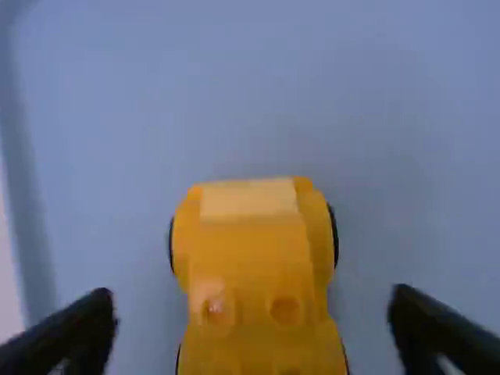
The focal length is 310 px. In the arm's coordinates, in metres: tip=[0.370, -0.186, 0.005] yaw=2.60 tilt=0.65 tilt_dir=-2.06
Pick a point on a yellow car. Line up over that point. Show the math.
Yellow car: pixel (252, 251)
Where the gripper would land: (253, 303)
Offset right in the image: about 0.001 m
Offset up in the image: about 0.016 m
Image right, in the arm's axes = (cos(yaw), sin(yaw)) = (cos(2.60), sin(2.60)) = (-0.857, 0.516)
Image up, in the arm's axes = (-sin(yaw), cos(yaw)) = (-0.516, -0.857)
Move = offset right * image right + offset up * image up = 0.001 * (-0.857, 0.516) + 0.016 * (-0.516, -0.857) = (-0.009, -0.013) m
Goal = tip + move = (0.370, -0.186) + (-0.009, -0.013) = (0.361, -0.199) m
Length of the move = sqrt((-0.009)^2 + (-0.013)^2) = 0.016 m
Already lined up (within 0.02 m)? 0.016 < 0.02, so yes
